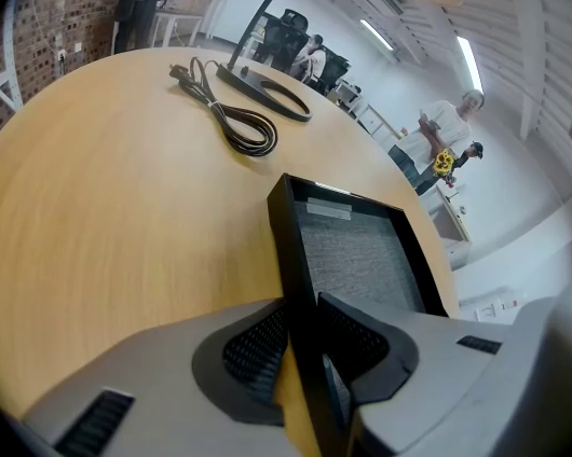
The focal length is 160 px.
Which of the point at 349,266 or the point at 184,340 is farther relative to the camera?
the point at 349,266

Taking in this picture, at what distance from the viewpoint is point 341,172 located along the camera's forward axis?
240 mm

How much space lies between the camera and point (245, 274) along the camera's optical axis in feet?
0.359

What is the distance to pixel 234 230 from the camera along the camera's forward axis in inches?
4.73

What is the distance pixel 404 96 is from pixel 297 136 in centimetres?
438.0

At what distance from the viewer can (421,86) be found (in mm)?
2030

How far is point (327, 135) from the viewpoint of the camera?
293 millimetres

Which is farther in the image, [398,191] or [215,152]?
[398,191]

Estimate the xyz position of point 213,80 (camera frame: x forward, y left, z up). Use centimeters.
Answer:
(20.1, 13.0, 24.1)

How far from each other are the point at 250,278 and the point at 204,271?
0.099 ft

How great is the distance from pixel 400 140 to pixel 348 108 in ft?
12.231

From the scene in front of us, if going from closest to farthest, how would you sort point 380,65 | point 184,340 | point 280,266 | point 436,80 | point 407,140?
point 184,340 → point 280,266 → point 407,140 → point 436,80 → point 380,65

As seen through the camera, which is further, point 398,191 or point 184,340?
point 398,191

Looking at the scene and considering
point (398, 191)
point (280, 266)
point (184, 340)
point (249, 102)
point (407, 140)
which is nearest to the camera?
point (184, 340)

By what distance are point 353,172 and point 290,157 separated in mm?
135

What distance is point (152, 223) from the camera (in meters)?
0.095

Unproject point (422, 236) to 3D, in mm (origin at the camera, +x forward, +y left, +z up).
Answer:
(315, -322, -27)

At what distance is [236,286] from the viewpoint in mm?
104

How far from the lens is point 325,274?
13.7 cm

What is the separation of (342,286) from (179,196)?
0.502 feet

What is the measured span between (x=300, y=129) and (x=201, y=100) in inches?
6.24

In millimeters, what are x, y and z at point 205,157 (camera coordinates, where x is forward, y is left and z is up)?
(134, 74, 62)

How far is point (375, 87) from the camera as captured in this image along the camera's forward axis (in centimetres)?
289.7
